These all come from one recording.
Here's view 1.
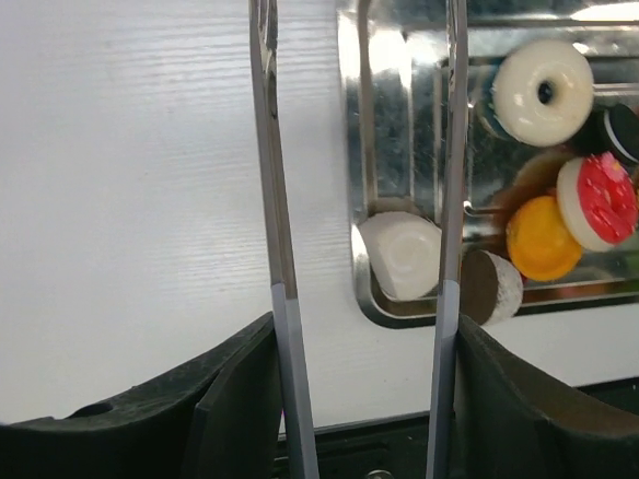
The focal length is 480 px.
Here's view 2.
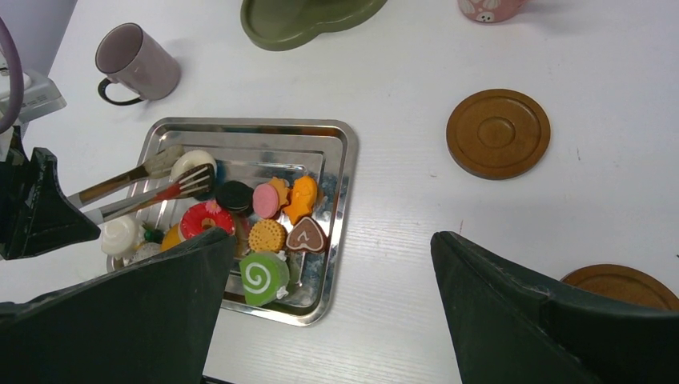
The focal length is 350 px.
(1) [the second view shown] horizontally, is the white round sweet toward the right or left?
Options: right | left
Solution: left
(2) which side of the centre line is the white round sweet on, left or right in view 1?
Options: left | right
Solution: right
